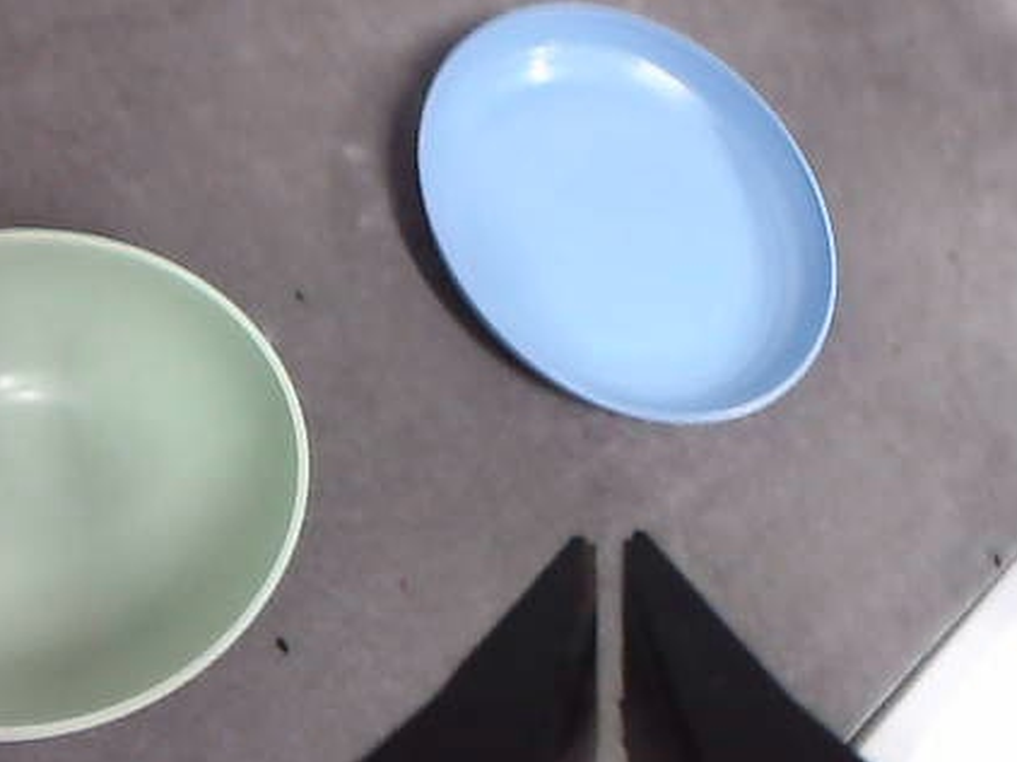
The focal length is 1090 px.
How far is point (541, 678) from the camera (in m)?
0.089
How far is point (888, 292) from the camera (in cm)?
54.9
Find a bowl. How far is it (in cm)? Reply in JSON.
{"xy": [39, 473], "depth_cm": 33.9}
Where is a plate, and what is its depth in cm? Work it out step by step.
Position in the image: (627, 208)
Opposite edges: (456, 45), (795, 384)
Apparent size = sqrt((795 - 456)**2 + (384 - 45)**2) = 479 px
Physical size ~ 20.0 cm
Depth = focal length * physical size / apparent size = 1090 * 20.0 / 479 = 45.5 cm
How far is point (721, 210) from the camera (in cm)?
51.1
